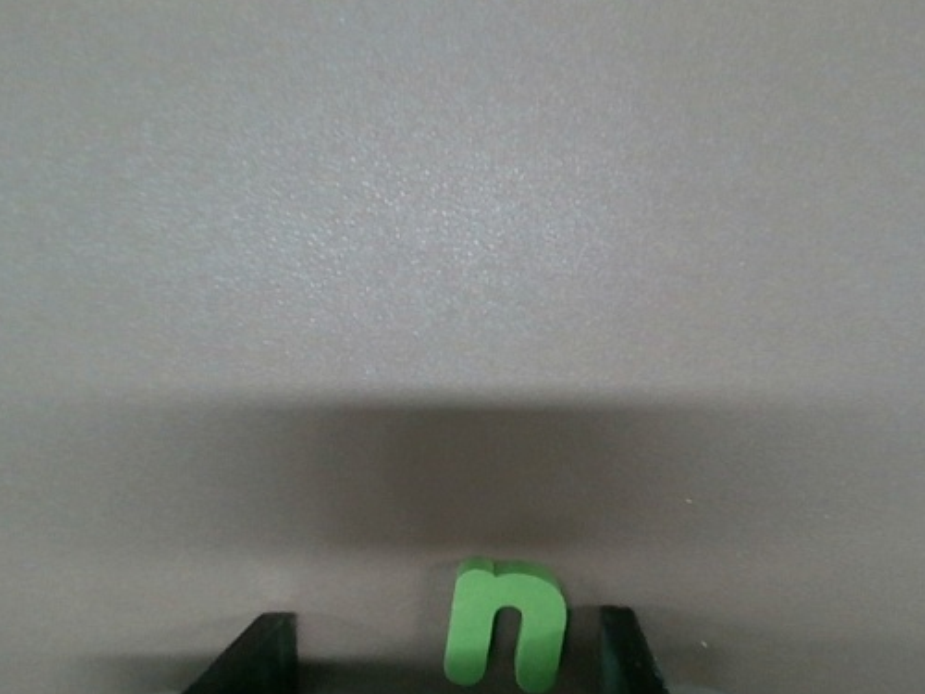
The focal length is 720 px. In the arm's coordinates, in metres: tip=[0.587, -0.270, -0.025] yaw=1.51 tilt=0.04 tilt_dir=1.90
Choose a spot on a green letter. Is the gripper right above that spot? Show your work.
Green letter: at (491, 585)
Spot straight below the gripper: (445, 638)
Offset right in the picture ≈ 0.011 m
Offset up in the picture ≈ 0.020 m
Picture right, in the arm's axes = (cos(yaw), sin(yaw)) = (cos(1.51), sin(1.51)) = (0.061, 0.998)
Picture up, in the arm's axes = (-sin(yaw), cos(yaw)) = (-0.998, 0.061)
Move = offset right × picture right + offset up × picture up = 0.011 × (0.061, 0.998) + 0.020 × (-0.998, 0.061) = (-0.019, 0.012) m
Goal = tip + move = (0.587, -0.270) + (-0.019, 0.012) = (0.568, -0.258) m
Length of the move = √((-0.019)² + 0.012²) = 0.022 m
Lined up (within 0.02 m)? 0.022 ≥ 0.02, so no
